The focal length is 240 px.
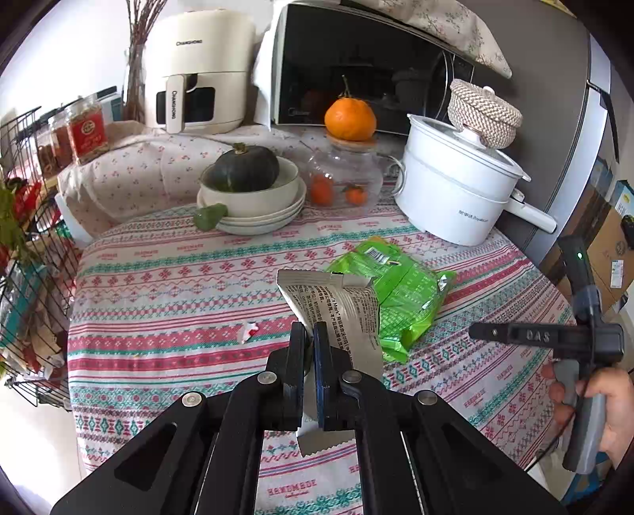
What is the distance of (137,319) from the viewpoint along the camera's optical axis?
217mm

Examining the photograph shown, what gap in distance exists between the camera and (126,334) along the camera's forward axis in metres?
0.201

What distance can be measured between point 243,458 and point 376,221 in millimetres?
389

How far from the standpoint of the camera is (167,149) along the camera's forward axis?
0.356 metres

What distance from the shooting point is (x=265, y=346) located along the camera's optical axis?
22.5 cm

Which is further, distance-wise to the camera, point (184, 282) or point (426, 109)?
point (426, 109)

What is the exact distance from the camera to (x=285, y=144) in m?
0.397

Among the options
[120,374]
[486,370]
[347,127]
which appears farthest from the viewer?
[347,127]

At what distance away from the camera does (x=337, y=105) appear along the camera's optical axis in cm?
29.2

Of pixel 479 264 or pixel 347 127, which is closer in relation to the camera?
pixel 347 127

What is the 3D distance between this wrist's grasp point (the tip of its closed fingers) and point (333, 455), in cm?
12.5

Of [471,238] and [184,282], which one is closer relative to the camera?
[184,282]

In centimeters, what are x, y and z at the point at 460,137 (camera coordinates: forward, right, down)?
(30.8, 25.1, -21.8)

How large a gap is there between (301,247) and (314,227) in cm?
4.8

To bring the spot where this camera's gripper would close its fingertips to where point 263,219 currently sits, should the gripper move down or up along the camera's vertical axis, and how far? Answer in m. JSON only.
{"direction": "up", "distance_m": 0.097}

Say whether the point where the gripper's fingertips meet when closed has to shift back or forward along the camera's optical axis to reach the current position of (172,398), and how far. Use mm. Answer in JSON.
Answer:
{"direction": "forward", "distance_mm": 40}

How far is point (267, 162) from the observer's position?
0.315 m

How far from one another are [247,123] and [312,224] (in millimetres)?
318

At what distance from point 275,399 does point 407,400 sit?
0.043m

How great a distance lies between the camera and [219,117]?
394 mm

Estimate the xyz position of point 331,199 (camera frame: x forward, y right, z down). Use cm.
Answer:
(39.3, 3.5, -11.2)

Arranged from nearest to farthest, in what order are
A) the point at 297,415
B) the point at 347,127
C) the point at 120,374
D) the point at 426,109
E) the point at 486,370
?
the point at 297,415 → the point at 120,374 → the point at 486,370 → the point at 347,127 → the point at 426,109

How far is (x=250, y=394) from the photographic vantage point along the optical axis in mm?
65

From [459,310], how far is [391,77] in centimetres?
43.2

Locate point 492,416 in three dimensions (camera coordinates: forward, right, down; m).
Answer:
(0.176, 0.204, 0.166)

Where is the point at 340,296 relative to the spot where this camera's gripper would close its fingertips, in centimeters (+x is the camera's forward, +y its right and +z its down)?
(0.0, 1.7, -1.9)

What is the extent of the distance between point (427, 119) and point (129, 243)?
1.837ft
